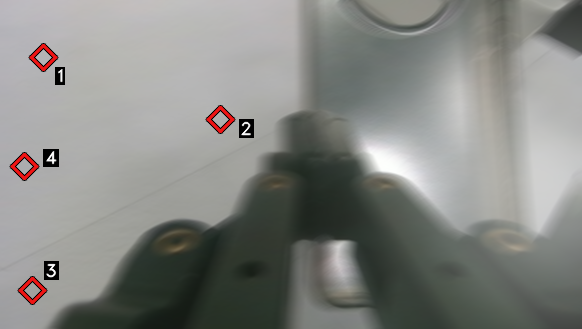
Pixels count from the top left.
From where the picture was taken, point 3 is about 15.6 centimetres away.
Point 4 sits 19.2 centimetres from the camera.
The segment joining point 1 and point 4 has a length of 11.2 centimetres.
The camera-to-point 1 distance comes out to 24.7 centimetres.
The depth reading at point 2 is 24.7 centimetres.
